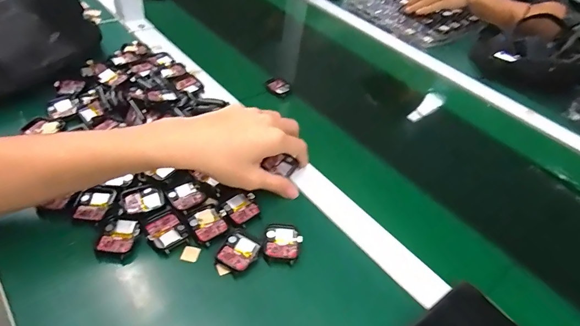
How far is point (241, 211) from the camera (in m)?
0.404
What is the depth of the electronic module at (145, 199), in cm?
40.1
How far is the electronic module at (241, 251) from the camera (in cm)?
36.9
